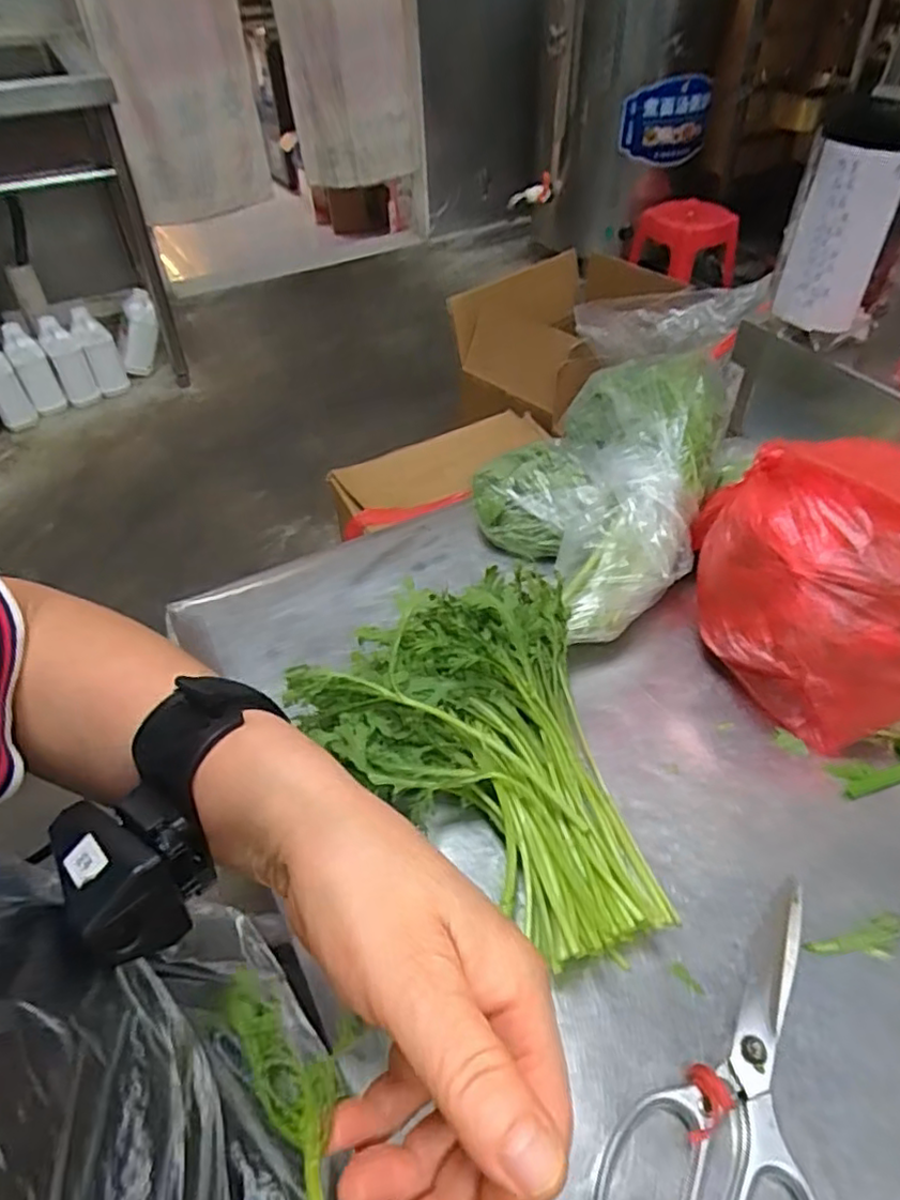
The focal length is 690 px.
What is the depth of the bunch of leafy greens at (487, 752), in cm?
42.2
